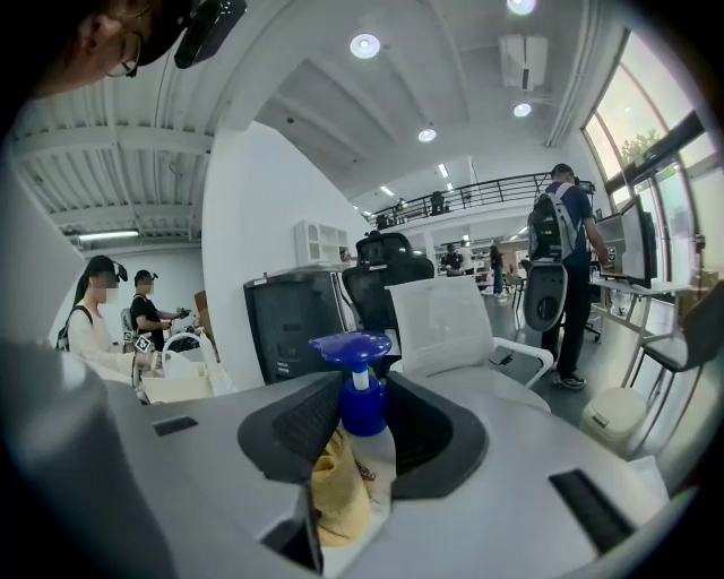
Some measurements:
Find the depth of point 403,161. In cm, please. Number only. Answer: 459
Let me know the depth of point 394,174. In cm, please. Number only. Answer: 491
What distance separates point 263,319 from point 330,283, in cm? Number only. Answer: 53
Find the depth of point 263,319. In cm, please. Number only. Answer: 106
